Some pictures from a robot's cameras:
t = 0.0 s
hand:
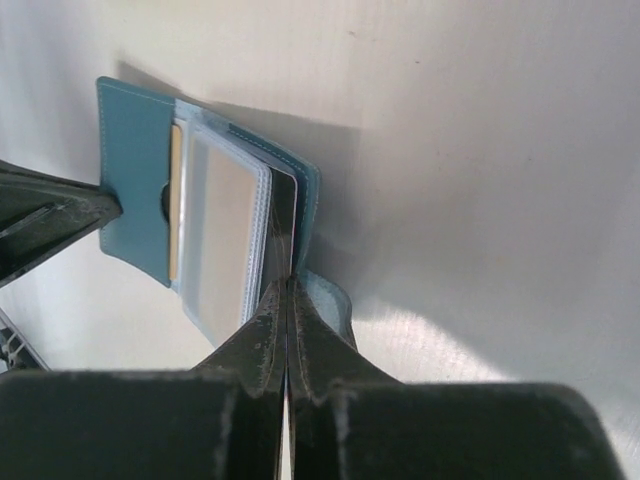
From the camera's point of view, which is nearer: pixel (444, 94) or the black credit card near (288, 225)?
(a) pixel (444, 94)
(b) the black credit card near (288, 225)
(a)
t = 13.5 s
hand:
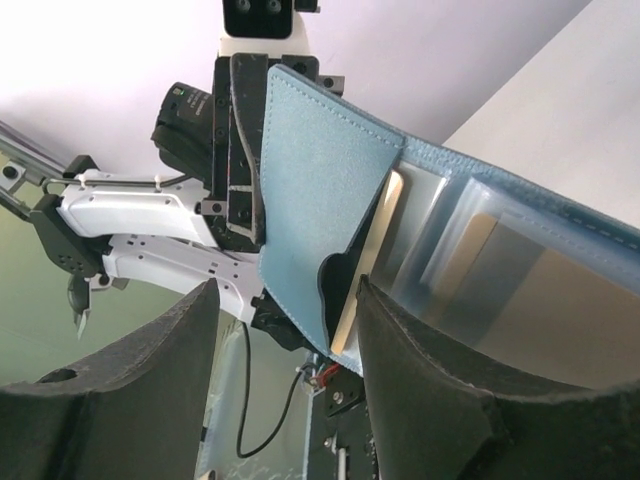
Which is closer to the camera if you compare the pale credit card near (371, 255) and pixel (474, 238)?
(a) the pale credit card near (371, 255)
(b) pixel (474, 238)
(b)
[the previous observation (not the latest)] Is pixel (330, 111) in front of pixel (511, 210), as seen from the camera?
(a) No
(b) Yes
(a)
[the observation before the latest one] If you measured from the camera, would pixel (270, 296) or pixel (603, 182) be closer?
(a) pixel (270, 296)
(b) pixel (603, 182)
(b)
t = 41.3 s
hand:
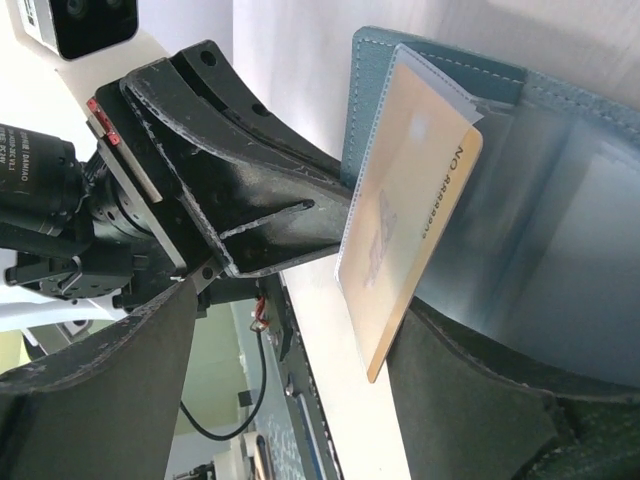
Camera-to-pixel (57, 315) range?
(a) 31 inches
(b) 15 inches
(b)
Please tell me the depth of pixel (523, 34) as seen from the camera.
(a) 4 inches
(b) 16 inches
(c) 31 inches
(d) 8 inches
(a)
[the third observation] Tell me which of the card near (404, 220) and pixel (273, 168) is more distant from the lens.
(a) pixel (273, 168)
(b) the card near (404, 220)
(a)
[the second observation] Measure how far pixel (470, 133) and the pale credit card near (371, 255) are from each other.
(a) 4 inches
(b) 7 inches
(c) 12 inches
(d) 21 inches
(d)
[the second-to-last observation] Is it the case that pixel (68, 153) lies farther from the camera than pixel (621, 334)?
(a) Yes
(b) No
(a)
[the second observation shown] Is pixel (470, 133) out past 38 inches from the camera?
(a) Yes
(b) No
(b)
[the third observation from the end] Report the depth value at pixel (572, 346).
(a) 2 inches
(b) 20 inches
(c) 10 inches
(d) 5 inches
(d)
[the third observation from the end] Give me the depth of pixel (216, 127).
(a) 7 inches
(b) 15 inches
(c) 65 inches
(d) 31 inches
(a)
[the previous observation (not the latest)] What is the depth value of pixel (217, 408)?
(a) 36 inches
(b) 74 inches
(a)
